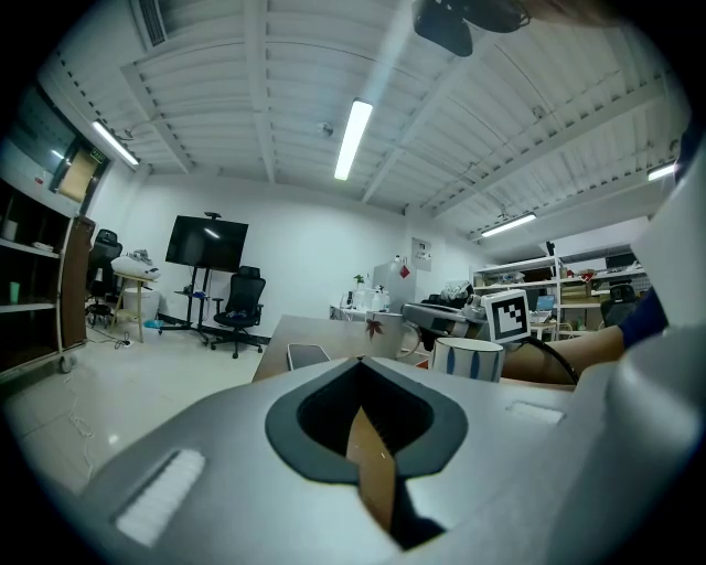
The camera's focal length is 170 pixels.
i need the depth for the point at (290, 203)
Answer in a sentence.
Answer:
In camera coordinates, the point at (290, 203) has a depth of 2.61 meters.
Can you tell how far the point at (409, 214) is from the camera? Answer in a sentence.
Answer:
In camera coordinates, the point at (409, 214) has a depth of 3.15 meters.
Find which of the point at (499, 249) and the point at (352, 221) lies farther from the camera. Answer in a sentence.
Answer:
From the camera's viewpoint, the farther of the point at (499, 249) and the point at (352, 221) is the point at (499, 249).
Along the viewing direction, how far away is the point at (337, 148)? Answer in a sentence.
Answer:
Along the camera's viewing axis, the point at (337, 148) is 2.00 meters out.
